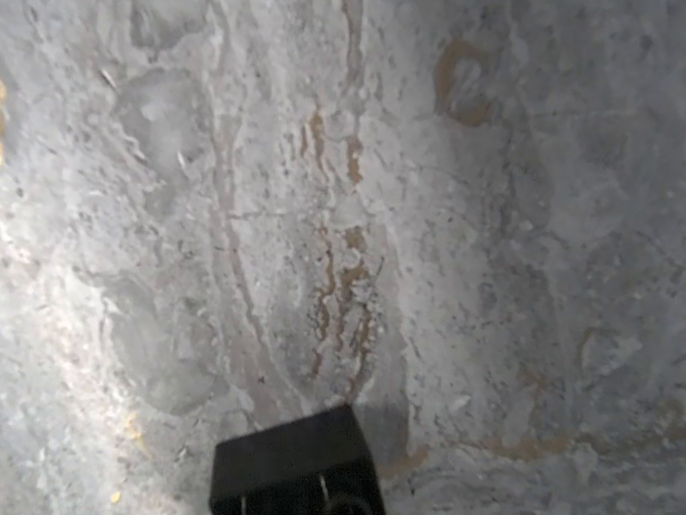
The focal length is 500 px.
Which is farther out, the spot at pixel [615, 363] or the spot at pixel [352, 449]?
The spot at pixel [615, 363]
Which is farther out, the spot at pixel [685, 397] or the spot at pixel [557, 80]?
The spot at pixel [685, 397]
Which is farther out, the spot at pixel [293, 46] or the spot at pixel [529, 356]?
The spot at pixel [529, 356]
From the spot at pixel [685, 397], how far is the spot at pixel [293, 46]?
11.6 centimetres
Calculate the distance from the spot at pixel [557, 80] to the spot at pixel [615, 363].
6.0 centimetres
